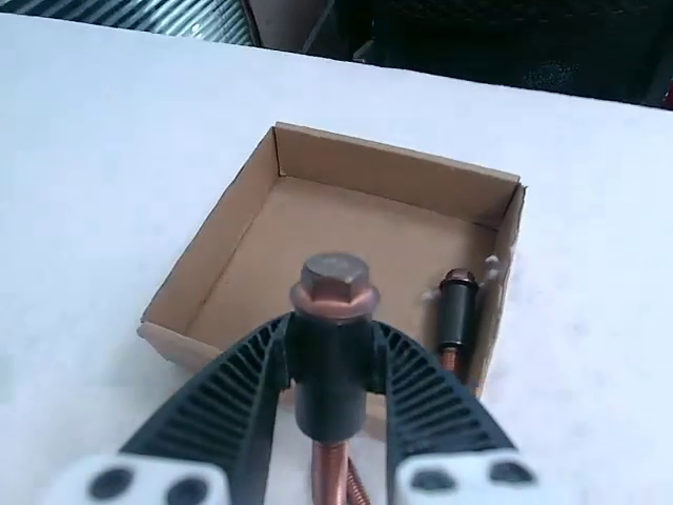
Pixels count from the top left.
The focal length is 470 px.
**Question:** Looking at this photo, is the black sleeve near x=328, y=372 or the cardboard box near x=317, y=237 farther from where the picture was taken? Answer in a sentence.
**Answer:** The cardboard box lies farther out.

**Question:** how far away is the copper bolt near x=334, y=282 from the camera in this shot
Tell me briefly.
**Answer:** About 4.5 in from the camera.

**Question:** Please report the distance between the lens and the spot at pixel x=576, y=187. Tell me briefly.
**Answer:** 12.4 in from the camera.

**Question:** How do the spot at pixel x=452, y=429 and the spot at pixel x=417, y=237 compare, which is closer to the camera? Answer in a sentence.
**Answer:** Pretty sure it's the spot at pixel x=452, y=429.

**Question:** If I'm looking through this camera, how far away is the spot at pixel x=42, y=125? Tell me briefly.
**Answer:** 15.4 in, roughly.

